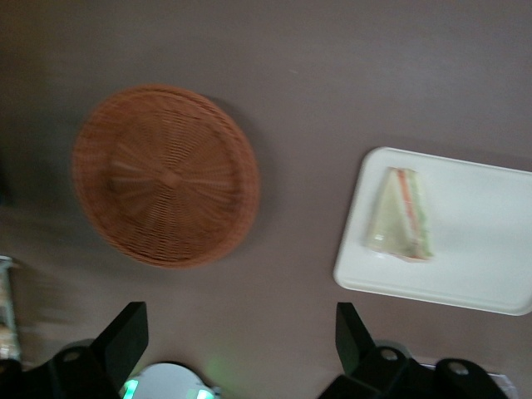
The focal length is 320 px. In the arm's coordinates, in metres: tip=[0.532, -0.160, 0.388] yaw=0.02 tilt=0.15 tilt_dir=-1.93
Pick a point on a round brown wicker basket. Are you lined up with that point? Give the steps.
Round brown wicker basket: at (165, 172)
Going straight down, the gripper lands at: (272, 164)
Offset right in the image ≈ -0.179 m
Offset up in the image ≈ -0.012 m
Image right, in the arm's axes = (cos(yaw), sin(yaw)) = (cos(0.02), sin(0.02)) = (1.000, 0.020)
Image up, in the arm's axes = (-sin(yaw), cos(yaw)) = (-0.020, 1.000)
Move = offset right × image right + offset up × image up = -0.179 × (1.000, 0.020) + (-0.012) × (-0.020, 1.000) = (-0.179, -0.016) m
New position = tip + move = (0.532, -0.160) + (-0.179, -0.016) = (0.353, -0.176) m
Distance to move = √((-0.179)² + (-0.016)²) = 0.180 m
Lined up (within 0.02 m)? 0.180 ≥ 0.02, so no
